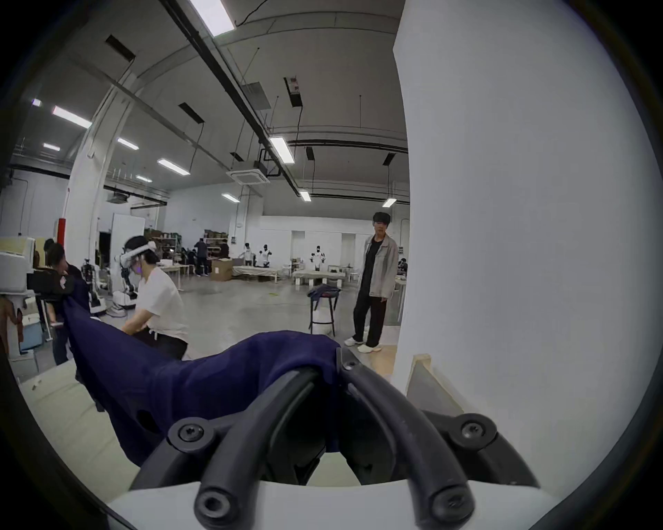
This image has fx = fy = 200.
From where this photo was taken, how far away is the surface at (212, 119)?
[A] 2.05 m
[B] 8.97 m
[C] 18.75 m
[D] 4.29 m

[D] 4.29 m

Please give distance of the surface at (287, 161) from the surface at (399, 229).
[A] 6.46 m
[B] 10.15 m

[A] 6.46 m

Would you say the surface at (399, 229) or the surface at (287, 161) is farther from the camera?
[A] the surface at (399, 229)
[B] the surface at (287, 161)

[A] the surface at (399, 229)

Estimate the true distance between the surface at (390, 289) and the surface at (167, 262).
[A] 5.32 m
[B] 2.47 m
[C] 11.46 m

[A] 5.32 m

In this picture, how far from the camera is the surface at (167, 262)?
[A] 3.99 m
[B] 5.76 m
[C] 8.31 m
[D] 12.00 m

[A] 3.99 m

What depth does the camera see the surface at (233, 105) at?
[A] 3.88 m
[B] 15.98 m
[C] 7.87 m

[A] 3.88 m

